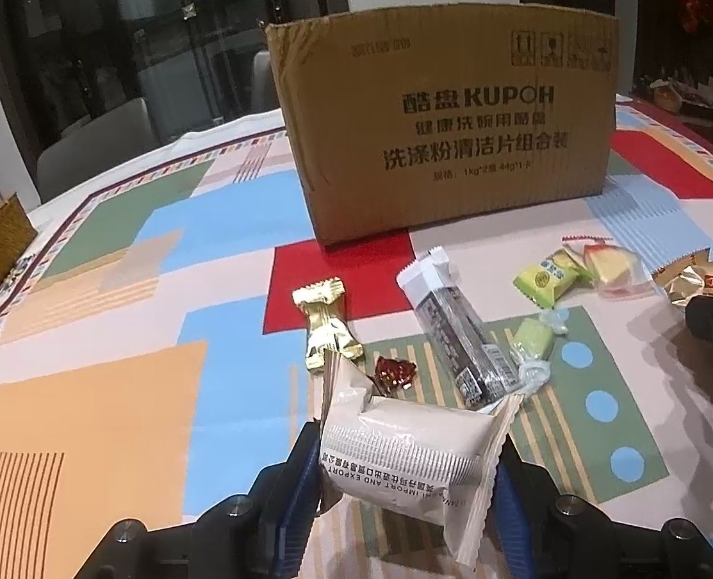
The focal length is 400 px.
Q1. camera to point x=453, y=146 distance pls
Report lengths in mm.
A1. 234mm

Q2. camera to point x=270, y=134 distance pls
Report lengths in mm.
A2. 539mm

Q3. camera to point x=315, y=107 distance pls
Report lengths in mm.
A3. 207mm

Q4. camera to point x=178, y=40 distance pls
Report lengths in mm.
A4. 1208mm

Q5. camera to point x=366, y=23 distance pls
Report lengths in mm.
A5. 180mm

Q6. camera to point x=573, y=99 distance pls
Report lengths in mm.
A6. 217mm

